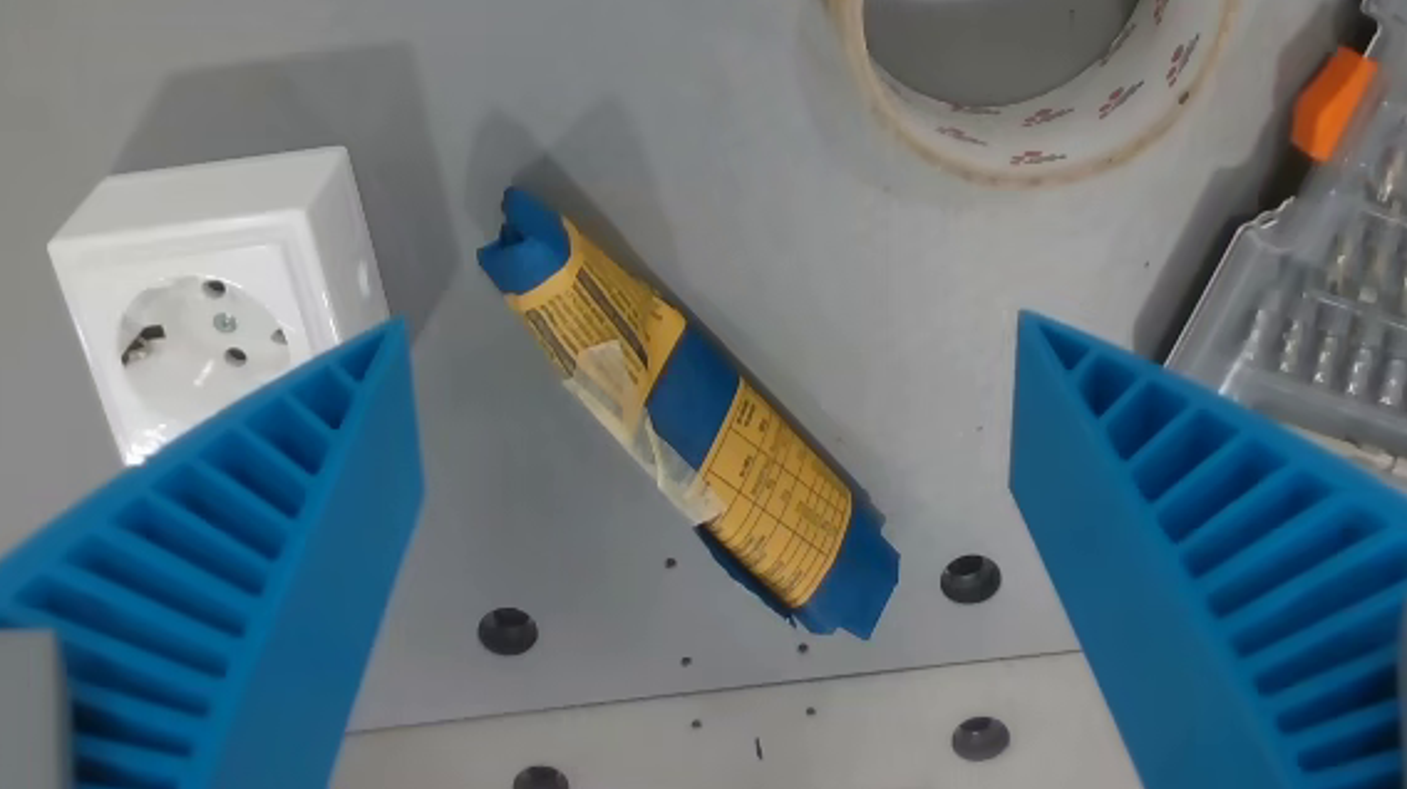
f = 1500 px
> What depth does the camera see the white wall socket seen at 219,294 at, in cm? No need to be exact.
37
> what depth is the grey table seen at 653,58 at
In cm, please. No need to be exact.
38
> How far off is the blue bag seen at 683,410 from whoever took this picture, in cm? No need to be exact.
39
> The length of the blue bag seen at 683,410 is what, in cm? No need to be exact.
15
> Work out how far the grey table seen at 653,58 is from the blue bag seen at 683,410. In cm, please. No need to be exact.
9
